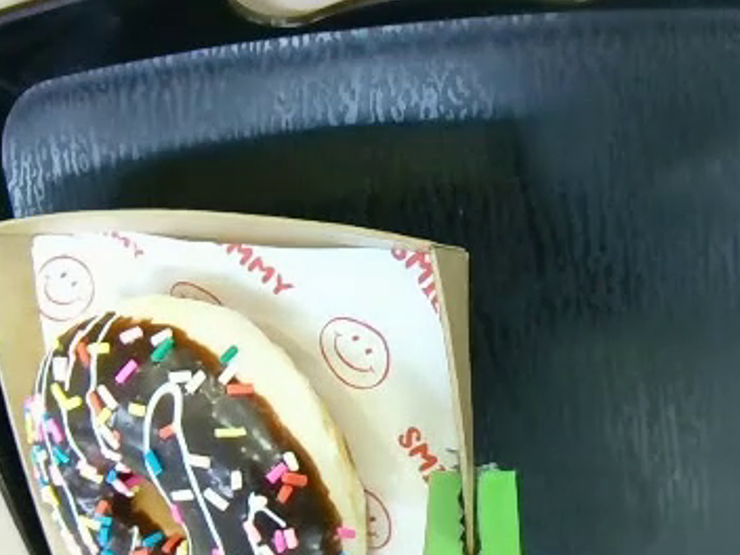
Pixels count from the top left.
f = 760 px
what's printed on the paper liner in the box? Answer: It has red smiley faces and red lettering on white.
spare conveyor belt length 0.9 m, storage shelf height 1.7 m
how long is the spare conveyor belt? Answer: The spare conveyor belt is 0.9 m long.
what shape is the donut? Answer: Round ring with a center hole
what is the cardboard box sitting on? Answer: It's sitting on a black tray with a textured surface.
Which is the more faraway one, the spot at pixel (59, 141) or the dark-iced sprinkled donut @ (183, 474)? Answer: Probably the spot at pixel (59, 141).
